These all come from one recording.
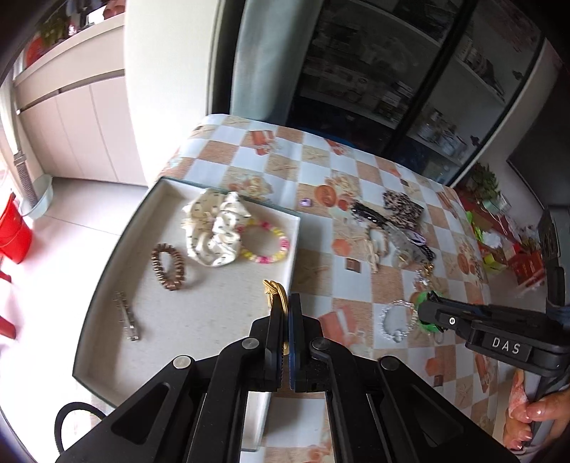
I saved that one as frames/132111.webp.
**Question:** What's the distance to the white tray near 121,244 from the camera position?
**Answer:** The camera is 8.3 inches from the white tray near 121,244.

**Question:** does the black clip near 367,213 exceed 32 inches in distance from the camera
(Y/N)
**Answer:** N

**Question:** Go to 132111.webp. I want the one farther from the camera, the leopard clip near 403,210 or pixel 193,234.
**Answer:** Farther: the leopard clip near 403,210

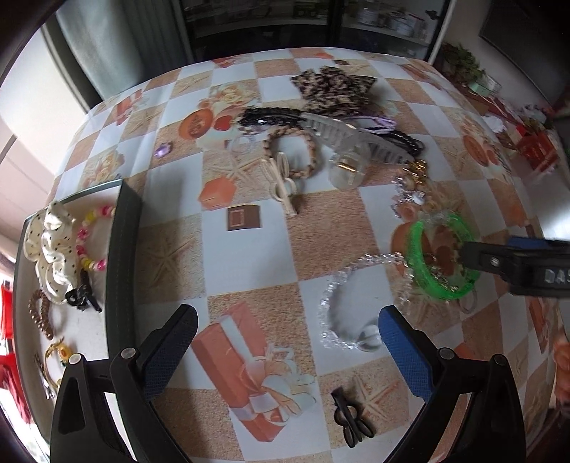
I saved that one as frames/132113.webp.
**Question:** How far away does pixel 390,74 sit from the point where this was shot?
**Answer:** Looks like 9.8 inches.

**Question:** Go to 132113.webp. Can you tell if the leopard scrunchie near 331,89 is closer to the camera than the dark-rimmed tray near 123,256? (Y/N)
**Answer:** N

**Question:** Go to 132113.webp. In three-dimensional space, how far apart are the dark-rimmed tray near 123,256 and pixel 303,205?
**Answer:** I'd say 5.8 inches.

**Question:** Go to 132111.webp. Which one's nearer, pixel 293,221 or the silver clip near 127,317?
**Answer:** The silver clip near 127,317 is nearer.

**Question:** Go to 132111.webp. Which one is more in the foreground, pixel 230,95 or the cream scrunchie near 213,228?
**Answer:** the cream scrunchie near 213,228

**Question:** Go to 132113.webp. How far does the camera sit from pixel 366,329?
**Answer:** Its depth is about 5.3 inches.

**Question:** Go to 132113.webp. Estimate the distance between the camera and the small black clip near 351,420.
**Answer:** The depth is 4.4 inches.

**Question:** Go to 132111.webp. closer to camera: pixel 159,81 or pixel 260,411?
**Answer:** Pixel 260,411, by the look of it.

